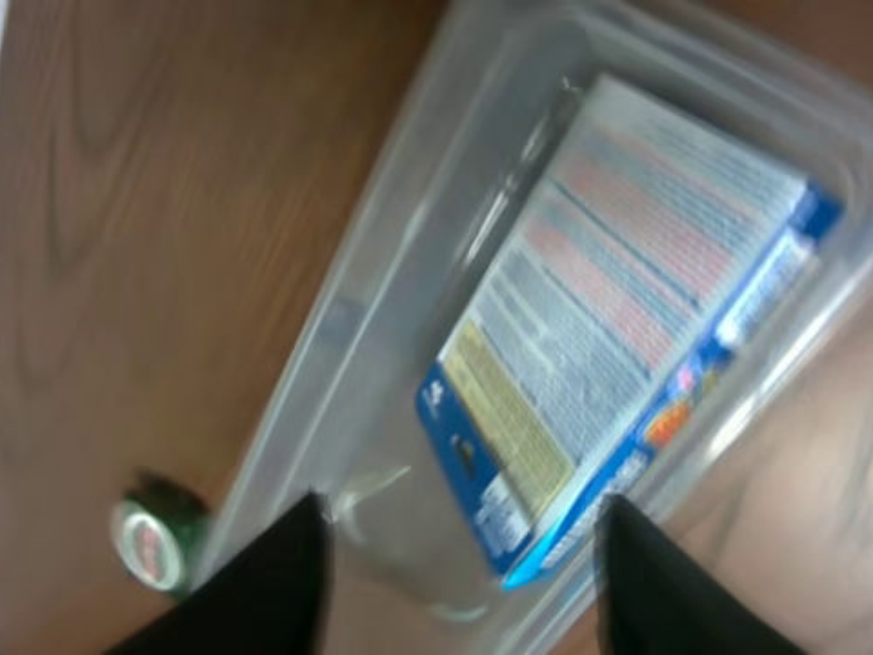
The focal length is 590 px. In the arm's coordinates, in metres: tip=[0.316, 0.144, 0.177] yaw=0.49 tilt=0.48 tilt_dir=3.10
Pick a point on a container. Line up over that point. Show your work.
Container: at (524, 51)
Where the gripper would land: (613, 363)
Gap right in the image ≈ -0.057 m
Gap up in the image ≈ 0.122 m
Image right, in the arm's axes = (cos(yaw), sin(yaw)) = (cos(0.49), sin(0.49)) = (0.882, 0.471)
Image up, in the arm's axes = (-sin(yaw), cos(yaw)) = (-0.471, 0.882)
Move = gap right × image right + gap up × image up = -0.057 × (0.882, 0.471) + 0.122 × (-0.471, 0.882) = (-0.108, 0.081) m
New position = tip + move = (0.316, 0.144) + (-0.108, 0.081) = (0.208, 0.225) m
Distance to move = √((-0.108)² + 0.081²) = 0.135 m
Lined up to begin with (within 0.02 m)? 0.135 ≥ 0.02, so no
